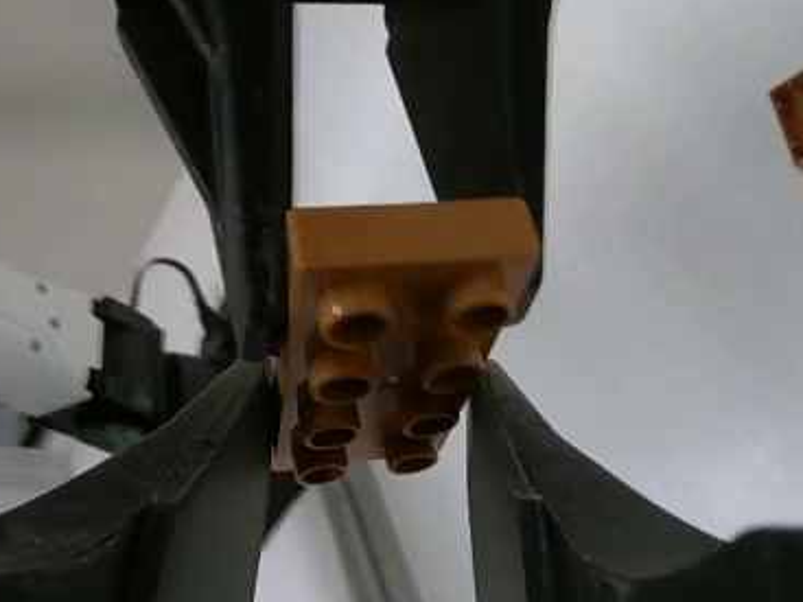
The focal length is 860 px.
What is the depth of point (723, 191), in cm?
34.0
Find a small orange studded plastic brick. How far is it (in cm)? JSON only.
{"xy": [401, 292], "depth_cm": 11.0}
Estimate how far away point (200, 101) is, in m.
0.138
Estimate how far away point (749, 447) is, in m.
0.307
